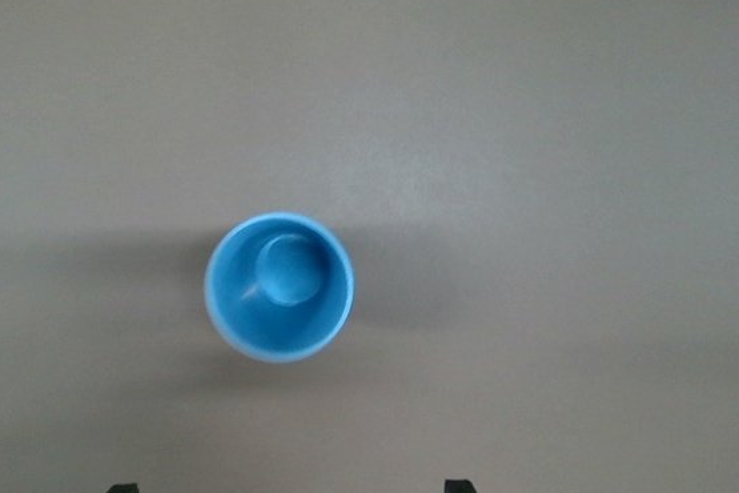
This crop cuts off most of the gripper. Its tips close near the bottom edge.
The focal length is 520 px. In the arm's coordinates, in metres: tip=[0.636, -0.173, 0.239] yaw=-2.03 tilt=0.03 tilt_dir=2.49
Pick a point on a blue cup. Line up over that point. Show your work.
Blue cup: pixel (280, 273)
Spot straight below the gripper: (312, 333)
Offset right in the picture ≈ -0.024 m
Offset up in the picture ≈ 0.047 m
Picture right, in the arm's axes = (cos(yaw), sin(yaw)) = (cos(-2.03), sin(-2.03)) = (-0.443, -0.896)
Picture up, in the arm's axes = (-sin(yaw), cos(yaw)) = (0.896, -0.443)
Move = offset right × picture right + offset up × picture up = -0.024 × (-0.443, -0.896) + 0.047 × (0.896, -0.443) = (0.053, 0.001) m
New position = tip + move = (0.636, -0.173) + (0.053, 0.001) = (0.689, -0.172) m
Length of the move = √(0.053² + 0.001²) = 0.053 m
Lined up to begin with (within 0.02 m)? 0.053 ≥ 0.02, so no
